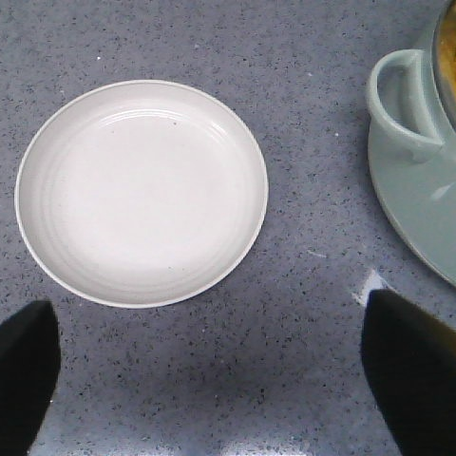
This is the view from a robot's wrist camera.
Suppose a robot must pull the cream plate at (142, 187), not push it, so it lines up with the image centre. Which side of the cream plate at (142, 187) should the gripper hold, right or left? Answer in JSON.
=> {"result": "right"}
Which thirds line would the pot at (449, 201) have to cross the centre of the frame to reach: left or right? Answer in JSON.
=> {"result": "left"}
